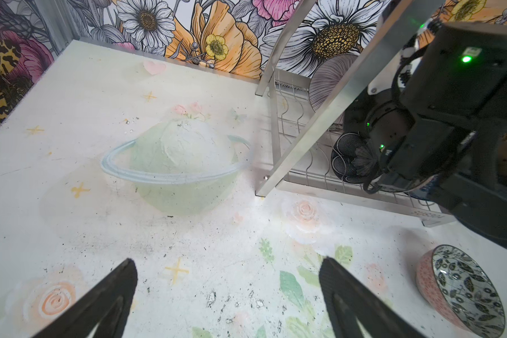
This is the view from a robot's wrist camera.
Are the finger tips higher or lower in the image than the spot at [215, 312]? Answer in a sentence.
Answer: In the image, the finger tips appear higher than the spot at [215, 312].
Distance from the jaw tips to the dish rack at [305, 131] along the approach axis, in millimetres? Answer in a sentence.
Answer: Projected onto the approach axis, the distance from the fingertips to the dish rack at [305, 131] comes to 149 millimetres.
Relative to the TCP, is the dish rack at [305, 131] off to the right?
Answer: Yep.
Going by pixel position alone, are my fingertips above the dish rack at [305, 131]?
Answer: Nope.
